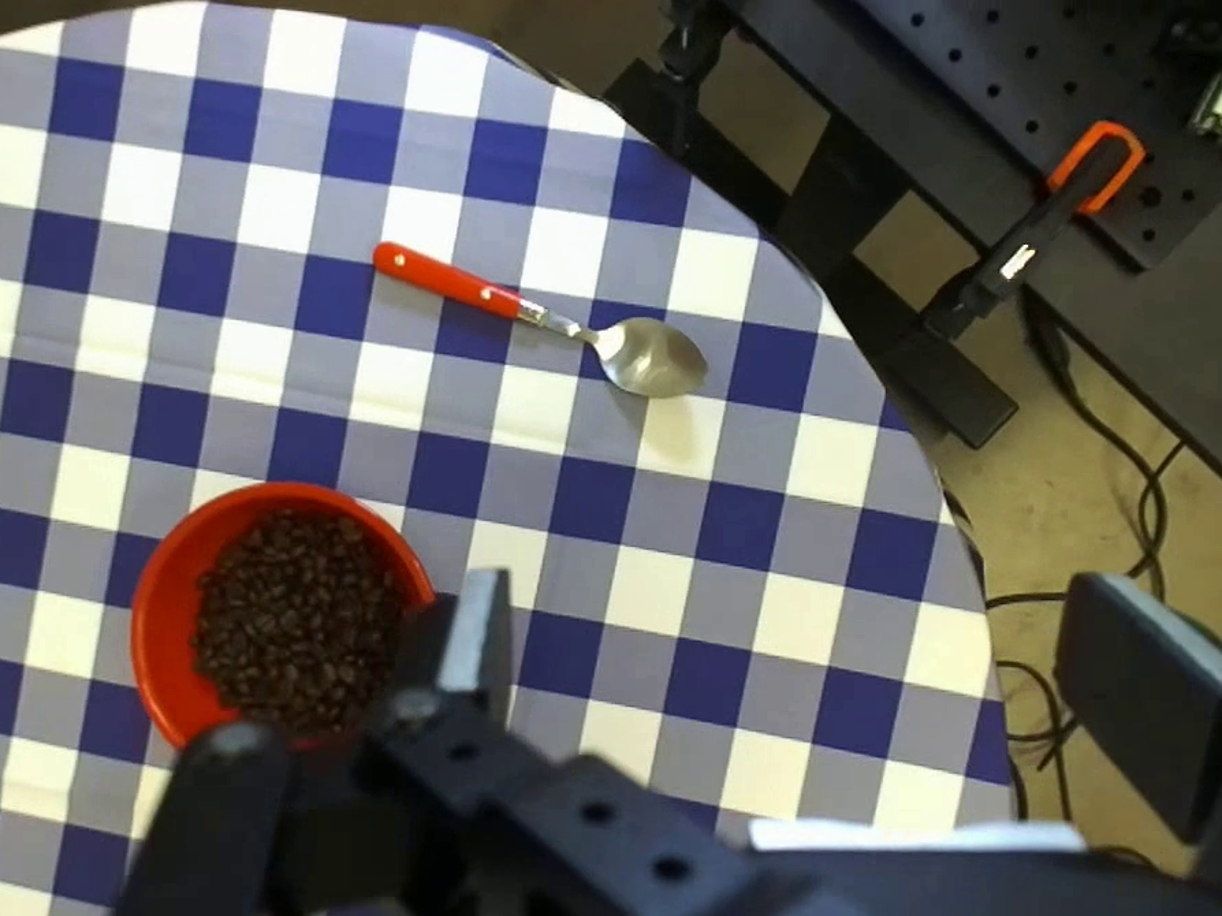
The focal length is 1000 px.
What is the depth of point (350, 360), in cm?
56.1
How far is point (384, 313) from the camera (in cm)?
55.8
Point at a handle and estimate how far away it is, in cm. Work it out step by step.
Position in the image: (401, 261)
Edge pixels: (375, 253), (519, 308)
Size in the image = √((519 − 375)² + (308 − 253)²) = 154 px
Physical size ≈ 8.6 cm
Depth = focal length × physical size / size in the image = 1000 × 8.6 / 154 = 55.8 cm
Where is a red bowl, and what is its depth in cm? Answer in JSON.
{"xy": [163, 606], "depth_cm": 52.3}
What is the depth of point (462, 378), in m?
0.555
